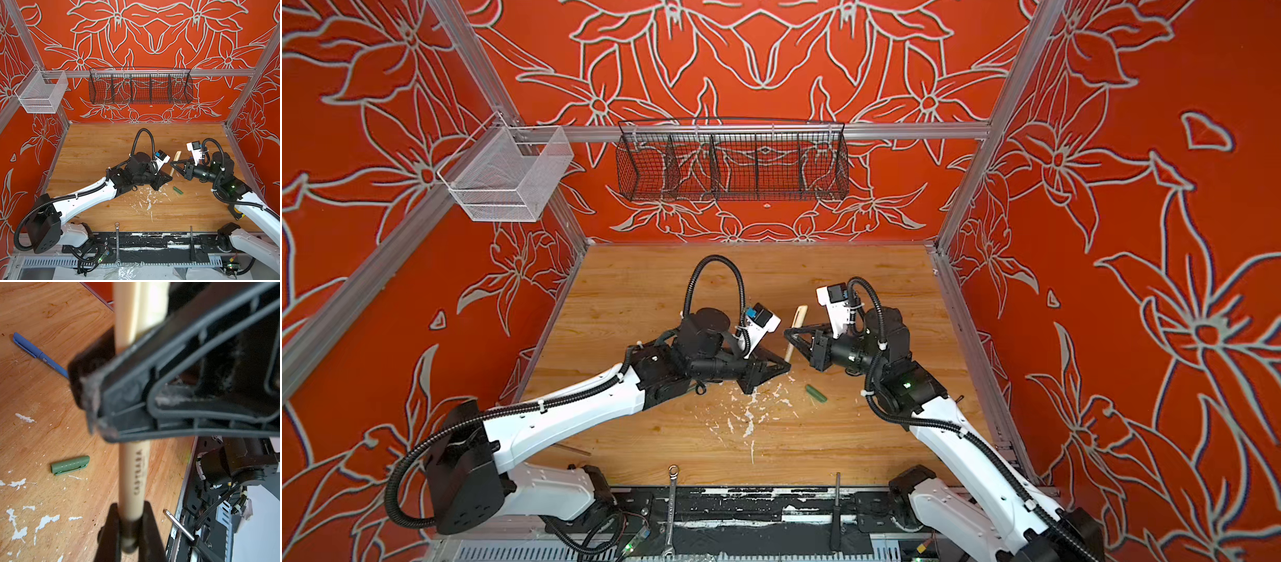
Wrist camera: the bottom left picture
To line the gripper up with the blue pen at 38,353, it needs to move 16 cm left.
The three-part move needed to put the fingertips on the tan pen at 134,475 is 0 cm right, 4 cm up and 1 cm back.
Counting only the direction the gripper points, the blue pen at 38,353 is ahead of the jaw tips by 30 cm.
